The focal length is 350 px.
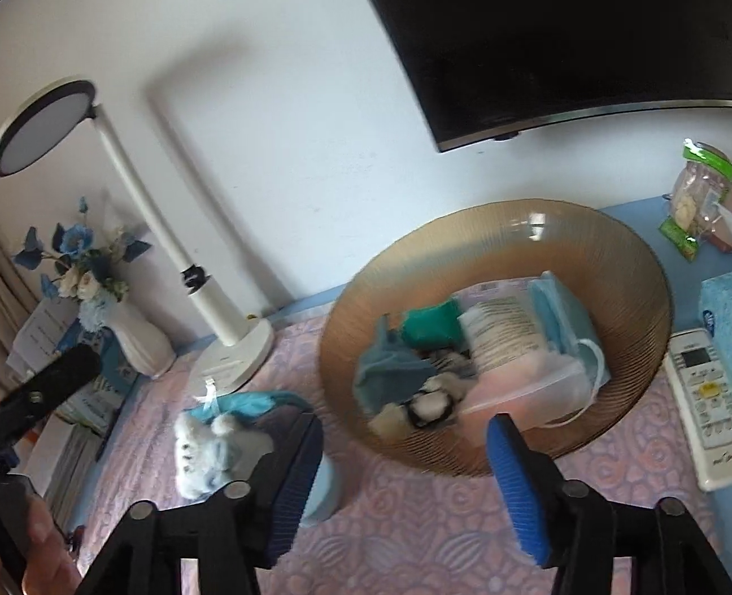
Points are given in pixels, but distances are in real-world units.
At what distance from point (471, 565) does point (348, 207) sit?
16.10 inches

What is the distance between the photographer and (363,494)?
9.40 inches

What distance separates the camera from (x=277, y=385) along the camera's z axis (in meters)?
0.390

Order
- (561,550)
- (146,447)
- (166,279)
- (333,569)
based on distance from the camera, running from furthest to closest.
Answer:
1. (166,279)
2. (146,447)
3. (333,569)
4. (561,550)

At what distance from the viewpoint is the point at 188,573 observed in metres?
0.233

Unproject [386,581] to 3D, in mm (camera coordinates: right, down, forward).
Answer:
(8, 188, 176)

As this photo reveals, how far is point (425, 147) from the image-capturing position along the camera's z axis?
1.251 ft

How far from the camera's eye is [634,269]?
0.204 m

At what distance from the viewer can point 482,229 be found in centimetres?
33.6

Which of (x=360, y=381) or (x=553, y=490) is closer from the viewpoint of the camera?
(x=553, y=490)

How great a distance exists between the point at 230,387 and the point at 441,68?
42.0 centimetres

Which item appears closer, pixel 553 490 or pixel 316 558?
pixel 553 490

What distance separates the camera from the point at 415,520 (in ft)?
0.672

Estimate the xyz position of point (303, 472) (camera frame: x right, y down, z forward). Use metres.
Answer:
(-0.019, 0.049, 0.089)

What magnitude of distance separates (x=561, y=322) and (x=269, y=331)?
0.376 m

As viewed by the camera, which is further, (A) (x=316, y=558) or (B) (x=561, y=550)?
(A) (x=316, y=558)

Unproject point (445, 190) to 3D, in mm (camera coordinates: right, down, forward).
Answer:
(96, -134, 411)

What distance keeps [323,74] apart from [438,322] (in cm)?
30.3

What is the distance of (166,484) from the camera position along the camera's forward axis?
34.6 cm

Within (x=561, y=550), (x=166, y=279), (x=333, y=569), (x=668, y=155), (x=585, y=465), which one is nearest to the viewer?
(x=561, y=550)

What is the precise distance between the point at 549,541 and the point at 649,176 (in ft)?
1.615

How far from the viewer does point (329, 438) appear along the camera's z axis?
0.984 feet

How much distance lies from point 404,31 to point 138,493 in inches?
24.03
